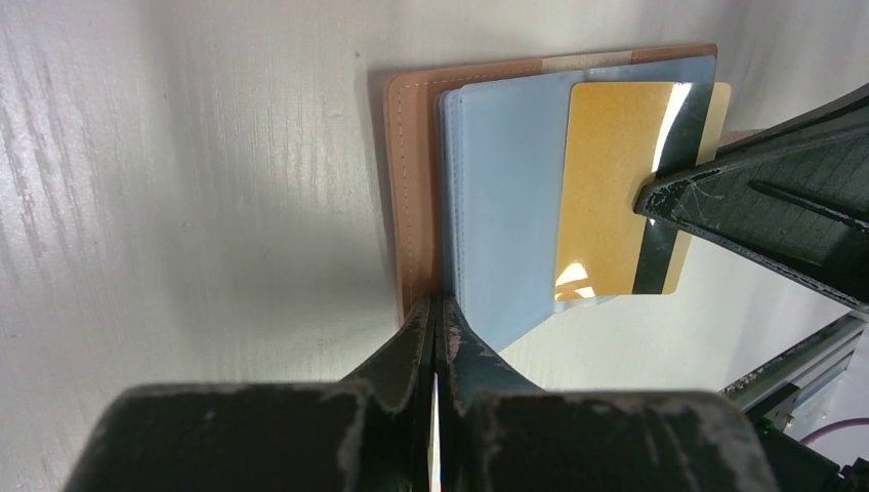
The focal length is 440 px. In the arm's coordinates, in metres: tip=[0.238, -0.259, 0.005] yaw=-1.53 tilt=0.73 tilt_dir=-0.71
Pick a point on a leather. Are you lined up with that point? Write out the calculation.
Leather: at (414, 87)
Going straight down, the gripper lands at: (431, 298)
Gap right in the picture ≈ -0.007 m
Gap up in the picture ≈ 0.068 m
Picture right, in the arm's axes = (cos(yaw), sin(yaw)) = (cos(-1.53), sin(-1.53)) = (0.041, -0.999)
Picture up, in the arm's axes = (-sin(yaw), cos(yaw)) = (0.999, 0.041)
Move = gap right · picture right + gap up · picture up = -0.007 · (0.041, -0.999) + 0.068 · (0.999, 0.041) = (0.068, 0.010) m
Target = tip + move = (0.238, -0.259) + (0.068, 0.010) = (0.306, -0.249) m
Length of the move = √(0.068² + 0.010²) = 0.069 m
Lined up (within 0.02 m)? 0.069 ≥ 0.02, so no
